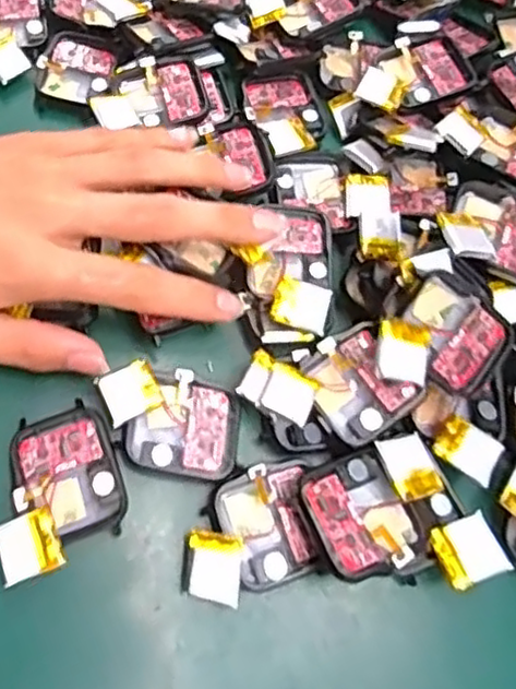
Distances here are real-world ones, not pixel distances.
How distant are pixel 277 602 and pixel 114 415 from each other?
3.44 inches

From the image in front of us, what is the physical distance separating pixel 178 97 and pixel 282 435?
0.505ft

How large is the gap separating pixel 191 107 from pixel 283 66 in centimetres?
5.9

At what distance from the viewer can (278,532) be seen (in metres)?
0.290

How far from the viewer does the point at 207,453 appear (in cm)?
28.9

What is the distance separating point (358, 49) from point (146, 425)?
222 mm

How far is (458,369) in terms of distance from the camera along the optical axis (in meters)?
0.297

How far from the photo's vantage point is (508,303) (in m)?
0.315

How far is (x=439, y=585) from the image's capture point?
30.8 centimetres

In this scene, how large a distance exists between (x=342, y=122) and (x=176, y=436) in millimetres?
171

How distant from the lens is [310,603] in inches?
11.48

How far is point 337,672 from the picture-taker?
289 millimetres

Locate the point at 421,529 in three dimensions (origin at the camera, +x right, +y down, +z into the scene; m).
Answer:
(0.054, 0.060, 0.287)

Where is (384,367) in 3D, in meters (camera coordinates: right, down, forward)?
(0.043, 0.004, 0.278)

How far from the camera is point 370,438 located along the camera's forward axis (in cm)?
29.0

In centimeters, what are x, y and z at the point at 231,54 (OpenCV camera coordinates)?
(-1.2, -14.6, 33.2)

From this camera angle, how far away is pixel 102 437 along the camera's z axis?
0.277 m

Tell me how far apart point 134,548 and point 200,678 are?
1.79 inches
